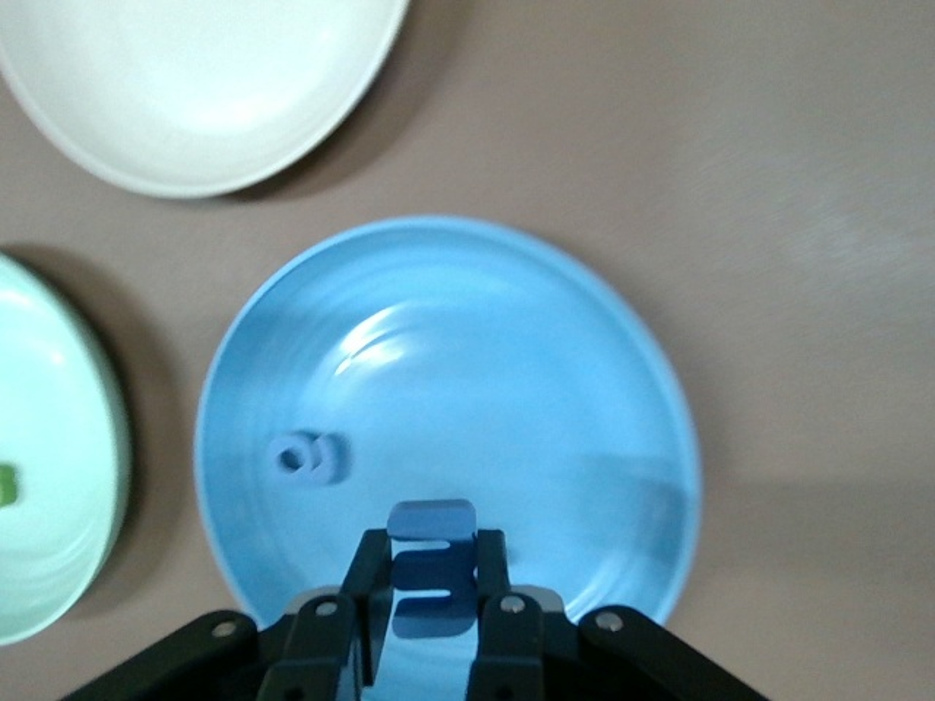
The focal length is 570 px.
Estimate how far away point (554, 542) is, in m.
0.227
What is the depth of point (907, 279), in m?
0.198
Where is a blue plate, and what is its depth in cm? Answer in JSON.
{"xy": [469, 364], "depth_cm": 23.2}
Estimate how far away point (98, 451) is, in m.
0.284
